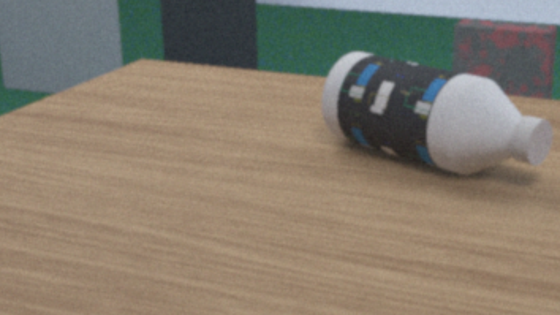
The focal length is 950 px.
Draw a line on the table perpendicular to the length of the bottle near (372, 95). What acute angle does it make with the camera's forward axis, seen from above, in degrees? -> 46 deg
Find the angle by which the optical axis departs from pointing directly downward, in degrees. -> 71 deg
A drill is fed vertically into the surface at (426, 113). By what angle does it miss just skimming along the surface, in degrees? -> 22 deg
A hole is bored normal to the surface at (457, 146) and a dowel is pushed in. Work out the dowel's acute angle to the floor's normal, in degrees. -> 81 deg
